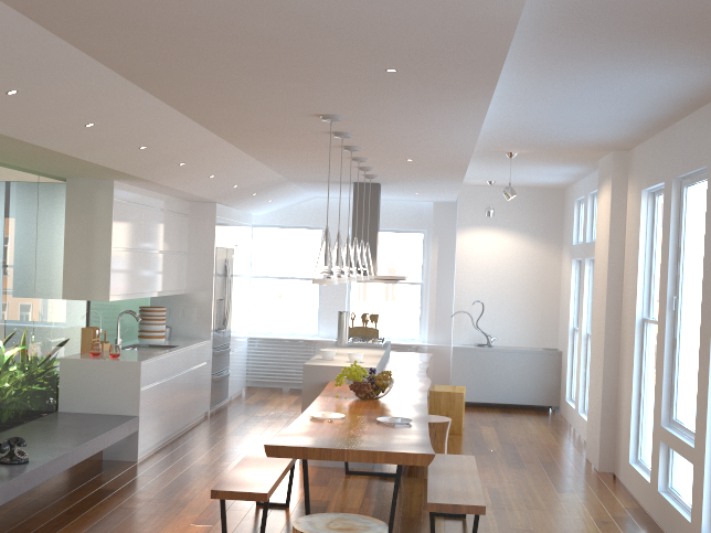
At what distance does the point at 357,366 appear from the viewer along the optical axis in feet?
22.9

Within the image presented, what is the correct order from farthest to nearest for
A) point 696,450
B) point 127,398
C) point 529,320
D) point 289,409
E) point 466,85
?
point 529,320 → point 289,409 → point 127,398 → point 696,450 → point 466,85

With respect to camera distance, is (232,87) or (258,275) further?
(258,275)

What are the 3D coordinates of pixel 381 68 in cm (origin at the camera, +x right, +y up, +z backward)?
(11, 87, -433)

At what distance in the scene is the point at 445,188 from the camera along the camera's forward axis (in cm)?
1048

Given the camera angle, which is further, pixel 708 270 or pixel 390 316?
pixel 390 316

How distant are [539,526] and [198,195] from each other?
4.75m

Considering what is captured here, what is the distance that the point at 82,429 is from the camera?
716 centimetres

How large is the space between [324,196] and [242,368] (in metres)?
2.42

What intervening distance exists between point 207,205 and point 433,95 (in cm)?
580

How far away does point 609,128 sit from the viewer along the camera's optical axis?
22.9 ft

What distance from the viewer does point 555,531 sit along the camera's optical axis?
6.26 metres

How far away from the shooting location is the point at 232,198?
33.9 feet

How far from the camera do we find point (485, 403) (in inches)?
480

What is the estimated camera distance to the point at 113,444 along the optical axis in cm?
791

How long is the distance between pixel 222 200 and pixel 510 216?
3821mm

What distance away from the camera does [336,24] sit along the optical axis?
11.7 feet

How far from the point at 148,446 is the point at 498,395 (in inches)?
196

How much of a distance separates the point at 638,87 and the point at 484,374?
6.73 m

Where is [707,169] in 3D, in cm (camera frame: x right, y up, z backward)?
(215, 59, -598)

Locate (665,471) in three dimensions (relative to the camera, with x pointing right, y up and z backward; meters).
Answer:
(2.11, -1.40, -6.63)

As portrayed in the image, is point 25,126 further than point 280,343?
No

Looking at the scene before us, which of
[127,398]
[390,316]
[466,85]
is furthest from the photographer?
[390,316]
